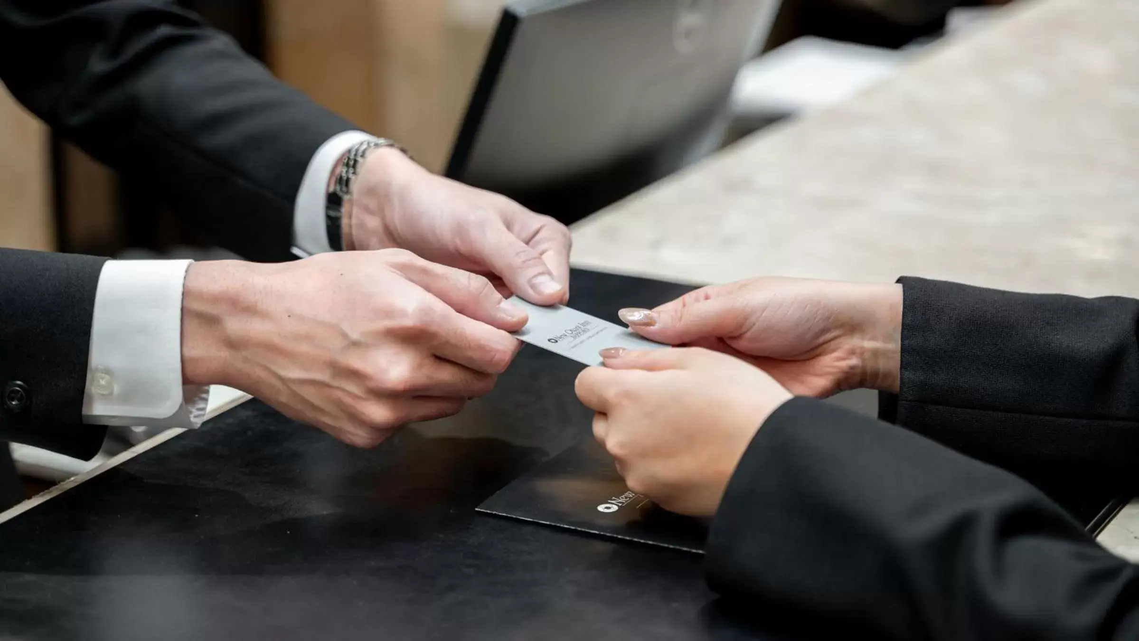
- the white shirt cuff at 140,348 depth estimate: 88.8 cm.
